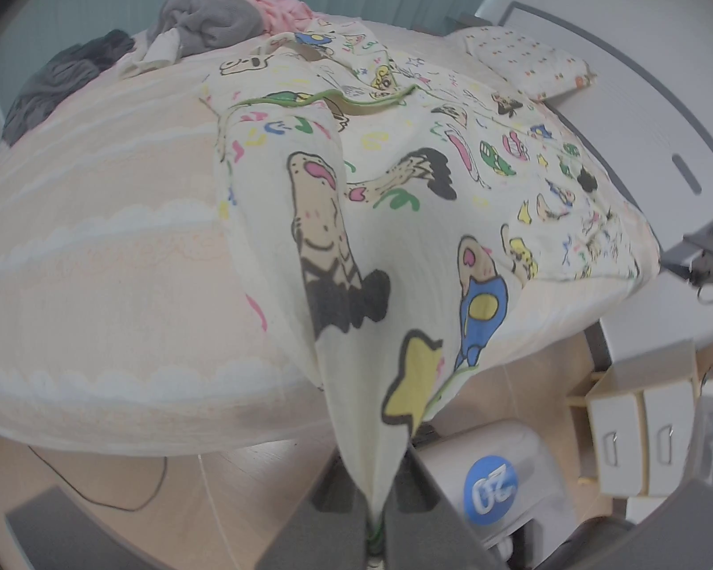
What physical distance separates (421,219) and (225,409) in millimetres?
113

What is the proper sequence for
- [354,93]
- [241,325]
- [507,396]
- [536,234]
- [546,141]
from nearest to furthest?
[241,325], [536,234], [354,93], [546,141], [507,396]

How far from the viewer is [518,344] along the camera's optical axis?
144mm

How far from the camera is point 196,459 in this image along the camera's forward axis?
33.8cm

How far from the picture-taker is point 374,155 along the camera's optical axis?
0.136 meters

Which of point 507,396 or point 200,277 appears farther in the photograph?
point 507,396

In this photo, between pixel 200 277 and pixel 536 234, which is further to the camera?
pixel 536 234

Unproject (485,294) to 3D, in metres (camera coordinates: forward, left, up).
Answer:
(0.094, -0.058, -0.003)

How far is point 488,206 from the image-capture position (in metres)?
0.132

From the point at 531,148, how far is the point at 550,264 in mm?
208

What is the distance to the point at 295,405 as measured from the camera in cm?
9.3

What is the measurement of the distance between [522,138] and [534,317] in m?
0.254

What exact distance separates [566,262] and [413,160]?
15.6 centimetres

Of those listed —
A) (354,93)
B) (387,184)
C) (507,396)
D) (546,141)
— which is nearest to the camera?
(387,184)

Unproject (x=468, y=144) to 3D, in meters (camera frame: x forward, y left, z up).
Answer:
(0.162, -0.091, 0.119)

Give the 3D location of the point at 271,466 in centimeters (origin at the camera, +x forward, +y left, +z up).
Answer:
(36.9, 17.9, -36.2)

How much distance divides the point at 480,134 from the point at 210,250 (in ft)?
0.837

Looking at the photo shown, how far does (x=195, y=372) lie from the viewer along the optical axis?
74mm

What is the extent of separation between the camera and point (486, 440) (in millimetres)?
245

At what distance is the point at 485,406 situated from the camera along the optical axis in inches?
20.07

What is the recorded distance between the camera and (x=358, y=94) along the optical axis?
0.173 meters

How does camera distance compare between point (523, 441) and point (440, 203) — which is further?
point (523, 441)

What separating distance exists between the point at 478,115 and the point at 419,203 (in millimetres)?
239
